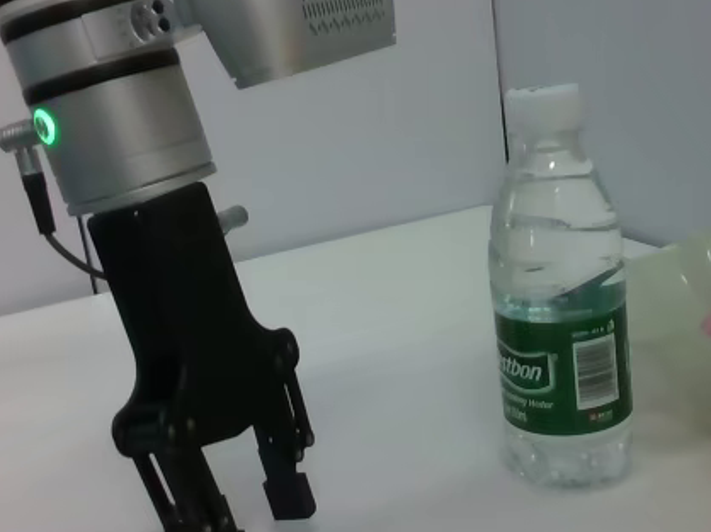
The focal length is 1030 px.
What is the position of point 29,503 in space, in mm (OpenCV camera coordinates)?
(-160, 118, 527)

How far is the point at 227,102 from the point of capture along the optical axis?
0.89 m

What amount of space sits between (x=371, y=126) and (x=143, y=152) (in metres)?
0.59

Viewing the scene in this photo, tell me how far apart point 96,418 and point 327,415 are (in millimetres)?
142

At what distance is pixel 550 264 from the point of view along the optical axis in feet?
1.42

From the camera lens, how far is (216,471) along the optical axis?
530 millimetres

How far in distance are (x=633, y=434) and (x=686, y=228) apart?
30.7cm

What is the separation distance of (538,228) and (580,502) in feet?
0.40

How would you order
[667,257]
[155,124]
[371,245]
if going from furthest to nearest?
[371,245]
[667,257]
[155,124]

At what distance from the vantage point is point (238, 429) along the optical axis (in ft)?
1.28

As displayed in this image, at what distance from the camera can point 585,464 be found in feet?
1.49

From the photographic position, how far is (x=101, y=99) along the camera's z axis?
354 millimetres

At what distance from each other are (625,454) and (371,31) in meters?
0.23

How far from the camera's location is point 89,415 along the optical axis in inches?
24.67

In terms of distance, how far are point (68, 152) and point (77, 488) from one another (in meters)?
0.23

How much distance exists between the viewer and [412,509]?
46.5 cm

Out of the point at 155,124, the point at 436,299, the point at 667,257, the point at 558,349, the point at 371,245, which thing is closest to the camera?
the point at 155,124

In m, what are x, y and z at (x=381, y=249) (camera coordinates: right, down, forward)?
(0.023, -0.015, 0.904)

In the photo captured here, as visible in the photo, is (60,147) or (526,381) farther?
(526,381)

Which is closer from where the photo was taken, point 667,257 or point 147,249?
point 147,249

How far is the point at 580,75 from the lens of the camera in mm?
839

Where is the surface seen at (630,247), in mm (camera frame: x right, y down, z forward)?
(220, -15, 812)

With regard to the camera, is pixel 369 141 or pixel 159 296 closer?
pixel 159 296
